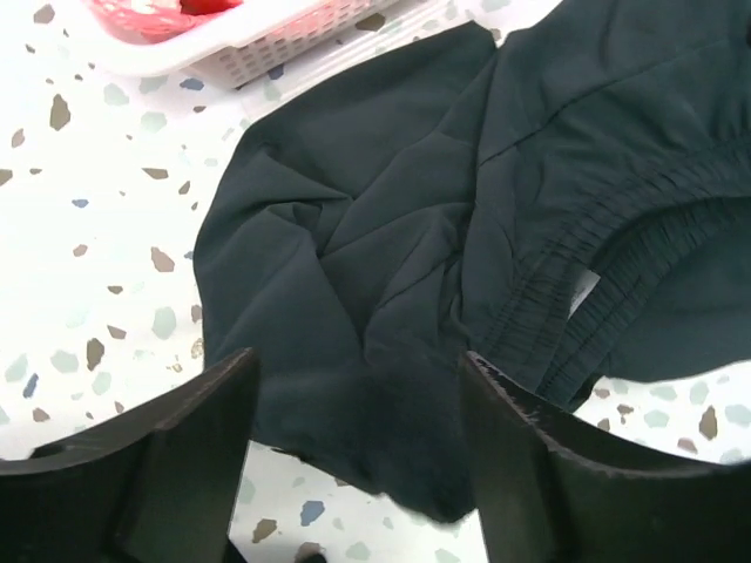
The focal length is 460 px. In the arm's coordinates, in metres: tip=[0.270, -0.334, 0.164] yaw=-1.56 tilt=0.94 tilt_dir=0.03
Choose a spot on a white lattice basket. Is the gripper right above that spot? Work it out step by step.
White lattice basket: pixel (282, 41)
Spot straight below the gripper: (369, 350)
Offset right in the picture: about -0.051 m
Offset up in the picture: about 0.175 m
Picture right, in the arm's axes = (cos(yaw), sin(yaw)) = (cos(-1.56), sin(-1.56)) = (0.011, -1.000)
Picture up, in the arm's axes = (-sin(yaw), cos(yaw)) = (1.000, 0.011)
Move = offset right * picture right + offset up * picture up = -0.051 * (0.011, -1.000) + 0.175 * (1.000, 0.011) = (0.174, 0.053) m
Target = tip + move = (0.270, -0.334) + (0.174, 0.053) = (0.444, -0.281) m
Distance to move = sqrt(0.174^2 + 0.053^2) = 0.182 m
Lined up (within 0.02 m)? 0.182 >= 0.02, so no
